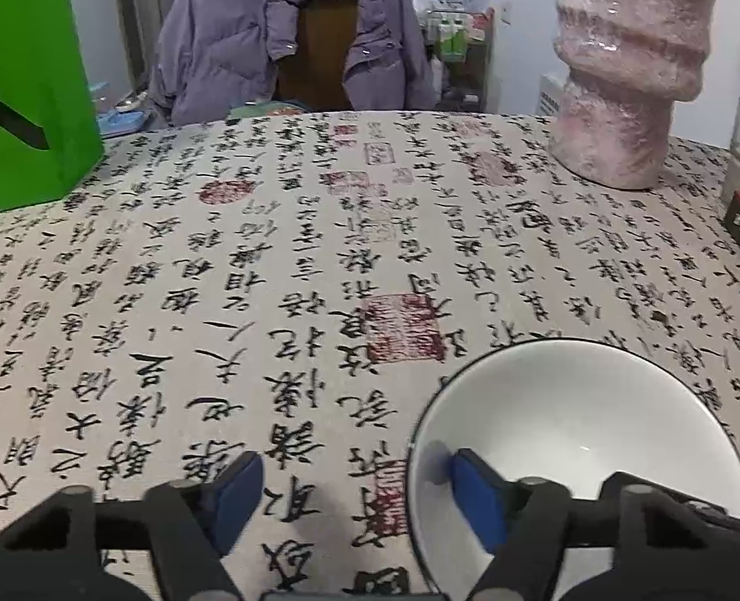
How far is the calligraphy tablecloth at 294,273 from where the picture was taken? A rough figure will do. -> 0.28 m
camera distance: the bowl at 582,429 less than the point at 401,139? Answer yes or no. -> Yes
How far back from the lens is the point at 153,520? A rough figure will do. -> 0.08 m
